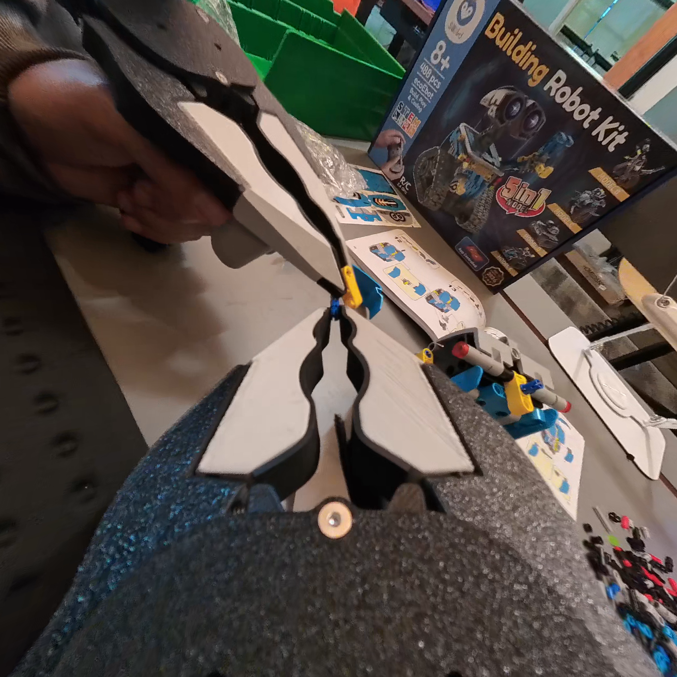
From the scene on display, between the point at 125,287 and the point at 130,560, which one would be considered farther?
the point at 125,287

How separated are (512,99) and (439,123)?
0.091 meters

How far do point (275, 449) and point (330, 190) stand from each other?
12.13 inches

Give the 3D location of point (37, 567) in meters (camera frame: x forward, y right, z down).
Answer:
(0.104, -0.110, 0.084)

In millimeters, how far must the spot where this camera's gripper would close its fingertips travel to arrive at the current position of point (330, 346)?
97

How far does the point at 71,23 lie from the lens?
14.7cm

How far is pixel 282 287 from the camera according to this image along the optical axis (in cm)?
25.5

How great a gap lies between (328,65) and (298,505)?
1.545 feet

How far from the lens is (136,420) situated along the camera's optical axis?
0.512ft

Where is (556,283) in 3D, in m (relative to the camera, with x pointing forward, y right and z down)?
(2.831, 2.177, -0.550)

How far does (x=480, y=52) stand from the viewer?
33.7cm

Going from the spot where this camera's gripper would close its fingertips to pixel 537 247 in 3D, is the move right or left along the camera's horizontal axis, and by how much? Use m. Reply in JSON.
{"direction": "right", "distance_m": 0.270}

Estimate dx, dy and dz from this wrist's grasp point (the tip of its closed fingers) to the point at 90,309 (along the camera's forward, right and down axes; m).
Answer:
(0.020, -0.150, -0.002)

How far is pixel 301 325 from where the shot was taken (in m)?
0.116

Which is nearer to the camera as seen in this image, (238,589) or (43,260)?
(238,589)

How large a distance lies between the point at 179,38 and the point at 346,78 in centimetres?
34.5

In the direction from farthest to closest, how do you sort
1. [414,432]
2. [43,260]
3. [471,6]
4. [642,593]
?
[471,6], [642,593], [43,260], [414,432]

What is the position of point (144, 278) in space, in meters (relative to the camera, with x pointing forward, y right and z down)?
(0.198, -0.136, -0.042)

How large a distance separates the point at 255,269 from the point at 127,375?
129mm

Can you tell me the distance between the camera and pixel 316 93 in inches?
14.73

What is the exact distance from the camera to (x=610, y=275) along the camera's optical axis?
3105 mm

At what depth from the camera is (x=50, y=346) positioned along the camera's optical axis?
0.139m

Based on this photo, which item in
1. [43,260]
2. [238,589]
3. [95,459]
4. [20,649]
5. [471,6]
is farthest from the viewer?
[471,6]

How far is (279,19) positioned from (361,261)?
1.486 feet

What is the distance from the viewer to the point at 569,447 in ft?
1.090

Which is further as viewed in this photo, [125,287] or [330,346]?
[330,346]

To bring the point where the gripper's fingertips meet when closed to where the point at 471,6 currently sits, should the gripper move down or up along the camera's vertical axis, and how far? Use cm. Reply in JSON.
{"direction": "up", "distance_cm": 36.5}
